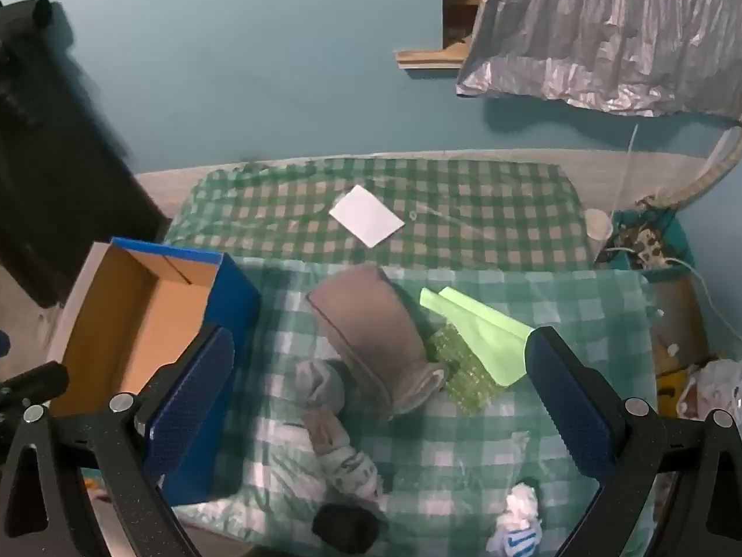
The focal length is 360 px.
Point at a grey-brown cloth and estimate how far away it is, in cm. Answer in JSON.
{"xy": [361, 315], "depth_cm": 39.9}
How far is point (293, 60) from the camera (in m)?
0.76
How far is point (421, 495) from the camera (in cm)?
30.6
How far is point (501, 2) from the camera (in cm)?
56.4
